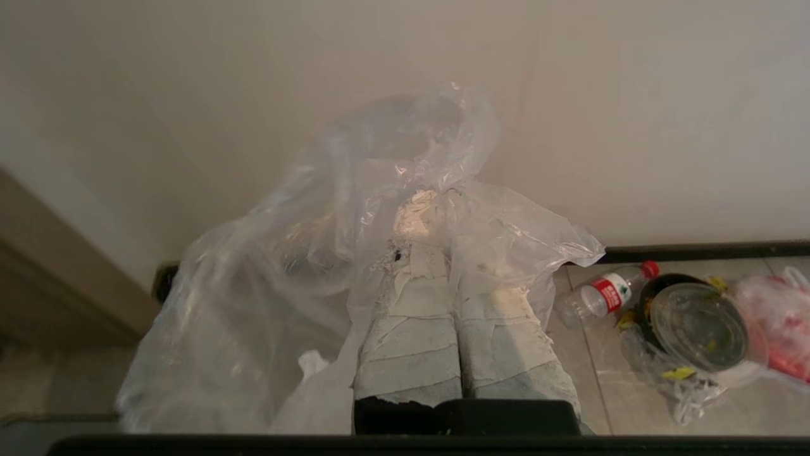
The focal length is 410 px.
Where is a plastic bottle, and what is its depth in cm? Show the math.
Location: (600, 296)
Edges: (559, 315), (659, 269)
Apparent size = sqrt((659 - 559)^2 + (315 - 269)^2) = 110 px
Real size: about 21.1 cm
Depth = focal length * real size / apparent size = 410 * 21.1 / 110 = 78.6 cm
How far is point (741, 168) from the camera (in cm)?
64.4
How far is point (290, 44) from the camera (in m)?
0.456
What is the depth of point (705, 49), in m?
0.477
